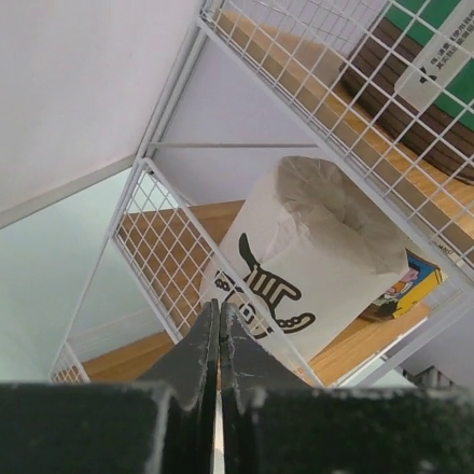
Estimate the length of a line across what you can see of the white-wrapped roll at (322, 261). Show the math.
True size ≈ 9.7 cm
Endpoints: (254, 188), (364, 307)
Size in the image = sqrt((364 - 254)^2 + (307 - 188)^2) = 162 px
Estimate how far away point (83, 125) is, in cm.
64.3
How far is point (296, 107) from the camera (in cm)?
20.1
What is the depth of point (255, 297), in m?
0.24
